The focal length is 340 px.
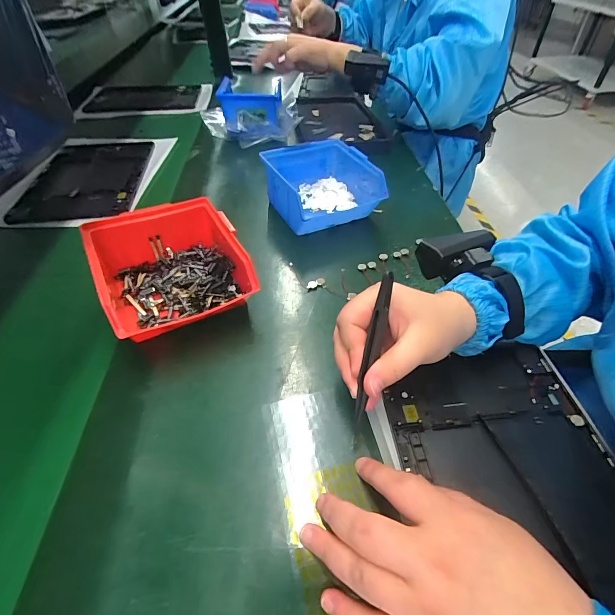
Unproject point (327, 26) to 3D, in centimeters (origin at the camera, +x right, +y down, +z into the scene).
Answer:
(4.7, -60.9, 74.9)

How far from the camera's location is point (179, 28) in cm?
131.2

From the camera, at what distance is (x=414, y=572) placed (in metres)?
0.161

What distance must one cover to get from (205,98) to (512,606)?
37.70 inches

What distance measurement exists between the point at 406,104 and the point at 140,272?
1.639 ft

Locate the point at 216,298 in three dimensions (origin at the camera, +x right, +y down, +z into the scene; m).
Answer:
(-0.088, -0.008, 0.335)

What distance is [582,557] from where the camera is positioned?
0.191m

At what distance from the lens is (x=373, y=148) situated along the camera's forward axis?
0.567m

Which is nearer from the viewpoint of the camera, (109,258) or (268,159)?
(109,258)

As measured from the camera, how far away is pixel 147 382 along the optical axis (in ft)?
0.937

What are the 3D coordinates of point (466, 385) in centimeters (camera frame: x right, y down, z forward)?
(13.5, 6.7, 27.7)

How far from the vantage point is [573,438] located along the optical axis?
0.248 m

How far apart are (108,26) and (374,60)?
6.764 ft

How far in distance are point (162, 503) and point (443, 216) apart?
0.446 metres

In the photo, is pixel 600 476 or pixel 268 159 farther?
pixel 268 159

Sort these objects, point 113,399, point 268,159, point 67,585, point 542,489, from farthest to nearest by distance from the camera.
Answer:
point 268,159
point 113,399
point 542,489
point 67,585

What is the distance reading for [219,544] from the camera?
0.208m

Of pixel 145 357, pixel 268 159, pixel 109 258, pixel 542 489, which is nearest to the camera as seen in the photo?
pixel 542 489

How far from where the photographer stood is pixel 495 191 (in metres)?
1.964

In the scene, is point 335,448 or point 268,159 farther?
point 268,159

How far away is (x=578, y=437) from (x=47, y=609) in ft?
1.186

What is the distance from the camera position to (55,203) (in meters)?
0.499

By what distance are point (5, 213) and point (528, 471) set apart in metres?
0.653
